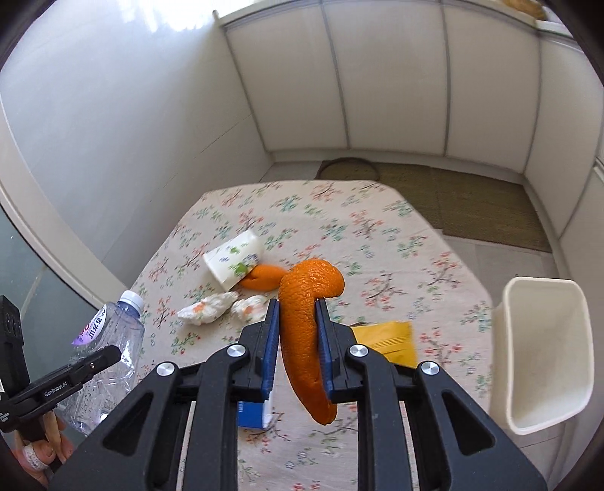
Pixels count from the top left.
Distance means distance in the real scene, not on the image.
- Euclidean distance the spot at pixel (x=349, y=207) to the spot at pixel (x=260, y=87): 75.0 cm
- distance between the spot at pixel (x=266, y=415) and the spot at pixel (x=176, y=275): 28.7 cm
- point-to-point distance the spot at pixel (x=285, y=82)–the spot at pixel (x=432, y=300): 88.2 cm
